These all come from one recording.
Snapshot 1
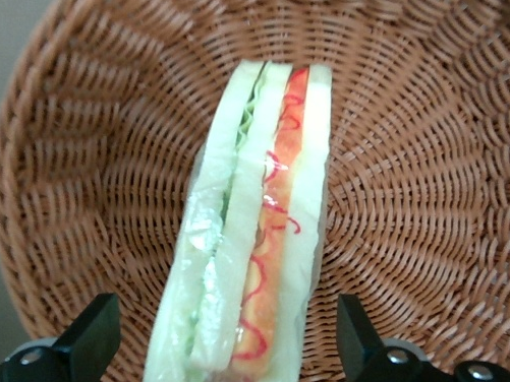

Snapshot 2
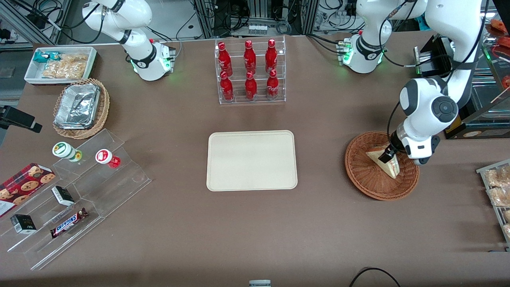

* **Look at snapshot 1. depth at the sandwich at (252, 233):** 14.2 cm.
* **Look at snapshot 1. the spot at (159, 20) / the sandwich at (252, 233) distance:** 12.0 cm.
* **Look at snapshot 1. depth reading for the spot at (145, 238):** 23.1 cm.
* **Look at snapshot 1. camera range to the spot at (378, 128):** 21.2 cm.
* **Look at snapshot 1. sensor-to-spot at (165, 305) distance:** 12.9 cm.
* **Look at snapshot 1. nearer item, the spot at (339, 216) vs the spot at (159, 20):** The spot at (159, 20).
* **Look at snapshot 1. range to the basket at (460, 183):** 21.6 cm.
